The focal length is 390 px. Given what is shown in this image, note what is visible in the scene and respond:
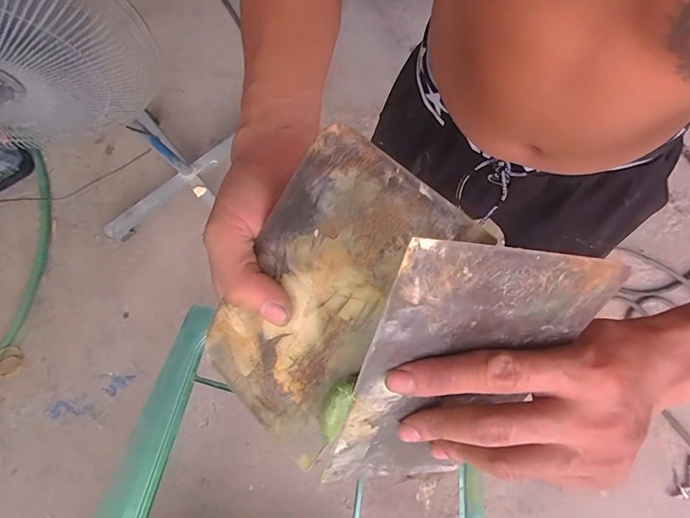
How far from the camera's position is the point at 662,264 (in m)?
1.217

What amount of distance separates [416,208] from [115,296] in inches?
55.10

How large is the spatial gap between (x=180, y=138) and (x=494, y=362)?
1.523 meters

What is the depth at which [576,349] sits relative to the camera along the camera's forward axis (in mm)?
172

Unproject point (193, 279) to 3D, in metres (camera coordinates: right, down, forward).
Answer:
(-0.502, 0.070, 1.356)

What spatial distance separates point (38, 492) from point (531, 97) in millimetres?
1643

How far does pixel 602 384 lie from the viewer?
0.163m

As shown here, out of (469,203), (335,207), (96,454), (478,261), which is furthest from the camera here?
(96,454)

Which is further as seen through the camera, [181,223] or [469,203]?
[181,223]

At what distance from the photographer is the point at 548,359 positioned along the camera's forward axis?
165 mm

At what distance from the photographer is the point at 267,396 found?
0.233 metres

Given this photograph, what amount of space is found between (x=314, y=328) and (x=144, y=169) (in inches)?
55.10

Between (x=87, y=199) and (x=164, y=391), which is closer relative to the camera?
(x=164, y=391)

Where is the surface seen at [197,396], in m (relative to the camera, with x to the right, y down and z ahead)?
(-0.451, 0.427, 1.252)

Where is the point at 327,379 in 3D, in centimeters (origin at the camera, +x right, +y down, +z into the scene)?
(-0.9, 6.5, 21.1)

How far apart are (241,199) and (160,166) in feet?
4.464

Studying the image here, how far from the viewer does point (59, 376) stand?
130.0 cm

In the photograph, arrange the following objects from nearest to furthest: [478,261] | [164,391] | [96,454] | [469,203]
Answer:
[478,261] < [469,203] < [164,391] < [96,454]

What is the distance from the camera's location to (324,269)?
0.206 meters

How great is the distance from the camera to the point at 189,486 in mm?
1219

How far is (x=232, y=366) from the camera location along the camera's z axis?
0.247m

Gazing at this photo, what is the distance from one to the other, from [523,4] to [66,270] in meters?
1.510

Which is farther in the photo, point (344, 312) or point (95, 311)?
point (95, 311)
